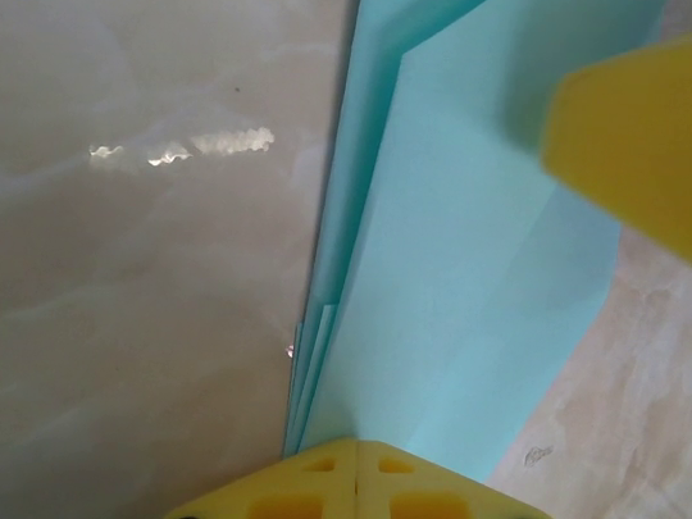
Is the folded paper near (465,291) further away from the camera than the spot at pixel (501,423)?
Nope.
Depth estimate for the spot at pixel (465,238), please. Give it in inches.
3.7 in.
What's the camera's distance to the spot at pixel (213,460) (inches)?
3.0 in.
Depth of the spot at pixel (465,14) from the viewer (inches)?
3.3 in.
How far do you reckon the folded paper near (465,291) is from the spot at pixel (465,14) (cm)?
4.9 cm.
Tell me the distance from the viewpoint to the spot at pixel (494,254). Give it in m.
0.101 m.
